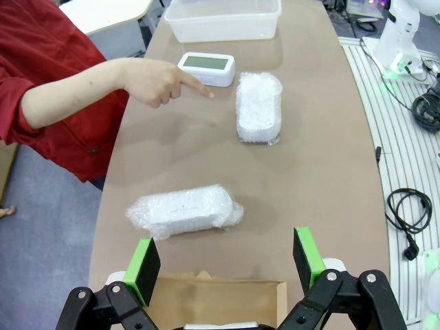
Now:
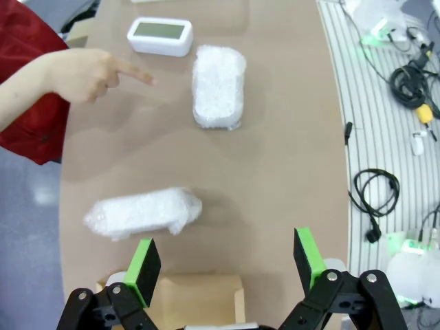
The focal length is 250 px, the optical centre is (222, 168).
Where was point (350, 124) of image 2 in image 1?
[379, 148]
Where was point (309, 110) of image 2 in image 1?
[340, 128]
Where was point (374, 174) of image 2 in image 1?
[406, 194]
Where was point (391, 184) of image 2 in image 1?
[423, 202]
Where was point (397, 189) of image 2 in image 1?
[430, 206]
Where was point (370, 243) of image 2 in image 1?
[409, 260]
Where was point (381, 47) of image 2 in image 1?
[401, 80]
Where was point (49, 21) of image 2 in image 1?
hidden
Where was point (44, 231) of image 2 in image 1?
[71, 266]
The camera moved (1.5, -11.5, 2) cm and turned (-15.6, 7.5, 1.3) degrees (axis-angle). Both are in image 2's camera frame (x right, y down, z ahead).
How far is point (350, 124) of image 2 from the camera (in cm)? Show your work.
In image 1: (379, 148)
Lens distortion: too large to triangulate
Depth by eye: about 59.2 cm
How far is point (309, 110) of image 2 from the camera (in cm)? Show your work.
In image 1: (340, 128)
Lens distortion: too large to triangulate
Depth by eye: about 47.9 cm
